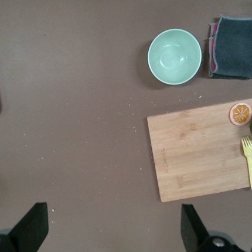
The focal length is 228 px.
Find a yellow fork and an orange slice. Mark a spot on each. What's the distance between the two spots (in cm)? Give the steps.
Yellow fork: at (250, 168), depth ≈ 59.5 cm
Orange slice: at (240, 113), depth ≈ 56.4 cm
Difference across the image ≈ 14.9 cm
Depth difference = 59.5 − 56.4 = 3.1 cm
Straight-line distance = √(difference across the image² + depth difference²) = √(14.9² + 3.1²) = 15.2 cm
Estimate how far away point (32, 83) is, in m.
0.561
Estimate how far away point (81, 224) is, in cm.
64.2
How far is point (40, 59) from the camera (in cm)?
55.0
